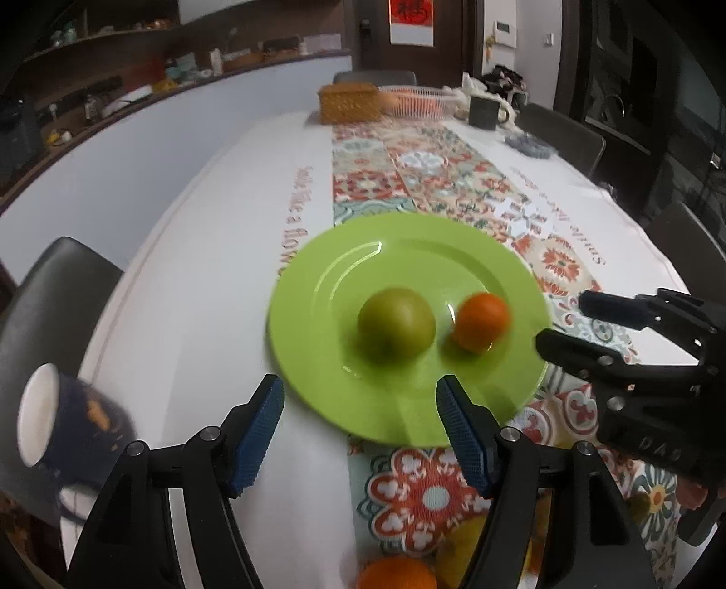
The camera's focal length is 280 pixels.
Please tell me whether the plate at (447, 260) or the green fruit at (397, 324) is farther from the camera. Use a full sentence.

Comparing the green fruit at (397, 324) and the plate at (447, 260), the more distant object is the plate.

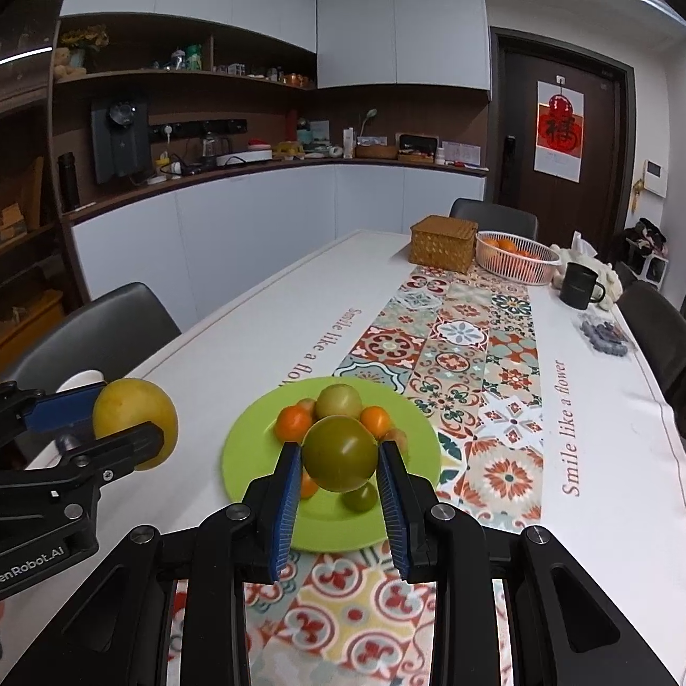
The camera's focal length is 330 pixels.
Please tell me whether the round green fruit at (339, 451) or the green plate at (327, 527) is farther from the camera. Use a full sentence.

Comparing the green plate at (327, 527) and the round green fruit at (339, 451), the more distant object is the green plate.

